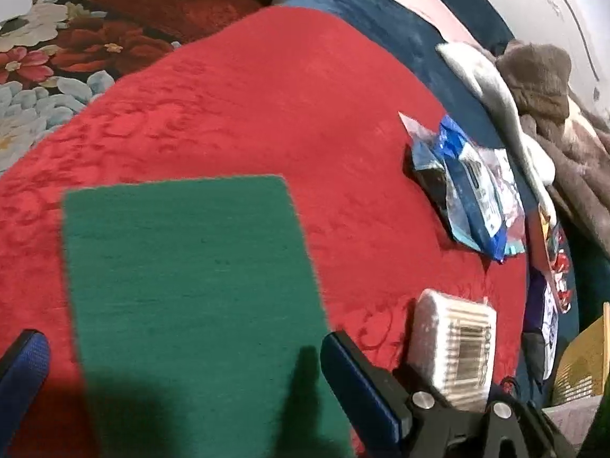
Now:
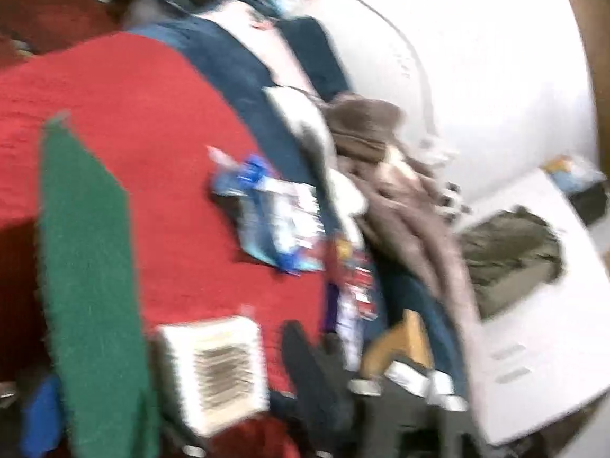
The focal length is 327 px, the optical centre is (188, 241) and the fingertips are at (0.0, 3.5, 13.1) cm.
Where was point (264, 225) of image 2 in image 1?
[469, 203]
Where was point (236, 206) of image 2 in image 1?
[440, 181]
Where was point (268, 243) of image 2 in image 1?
[474, 224]
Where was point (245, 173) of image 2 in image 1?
[444, 140]
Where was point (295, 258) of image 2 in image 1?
[499, 241]
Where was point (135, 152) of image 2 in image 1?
[315, 128]
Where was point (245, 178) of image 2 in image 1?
[445, 147]
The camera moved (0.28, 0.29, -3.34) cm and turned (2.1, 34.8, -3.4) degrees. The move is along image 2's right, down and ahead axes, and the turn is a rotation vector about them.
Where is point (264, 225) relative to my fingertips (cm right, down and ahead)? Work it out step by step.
Same point in image 1: (469, 203)
Lens distortion: too large to triangulate
Depth: about 30.4 cm
Right of the camera = (x - centre x) * depth / focal length = (264 - 188) * 30.4 / 327 = 7.1 cm
Down from the camera = (y - centre y) * depth / focal length = (225 - 241) * 30.4 / 327 = -1.5 cm
Offset = (right, down, depth) - fingertips = (7.1, -1.5, 30.4) - (0.0, 3.5, 13.1) = (7.1, -5.0, 17.3) cm
Would the fingertips close on that exact spot? no
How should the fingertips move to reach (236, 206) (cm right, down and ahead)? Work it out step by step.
Same point in image 1: (440, 181)
Lens distortion: too large to triangulate
Depth: about 28.2 cm
Right of the camera = (x - centre x) * depth / focal length = (236 - 188) * 28.2 / 327 = 4.1 cm
Down from the camera = (y - centre y) * depth / focal length = (206 - 241) * 28.2 / 327 = -3.0 cm
Offset = (right, down, depth) - fingertips = (4.1, -3.0, 28.2) - (0.0, 3.5, 13.1) = (4.1, -6.5, 15.1) cm
Would the fingertips close on that exact spot? no
